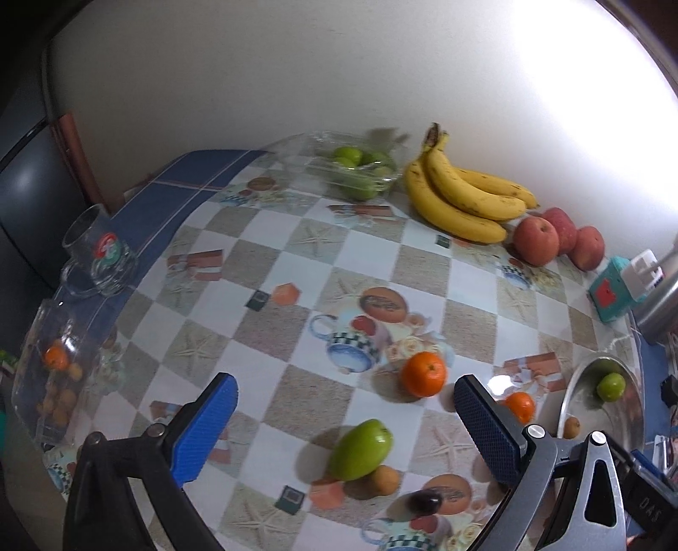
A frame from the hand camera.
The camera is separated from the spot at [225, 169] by 43.2 centimetres.
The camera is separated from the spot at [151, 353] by 22.9 centimetres.
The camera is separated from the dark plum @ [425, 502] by 14.7 centimetres.
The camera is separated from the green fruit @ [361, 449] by 16.5 centimetres.
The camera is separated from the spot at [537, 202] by 30.3 centimetres.
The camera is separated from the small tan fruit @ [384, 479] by 16.1 centimetres.
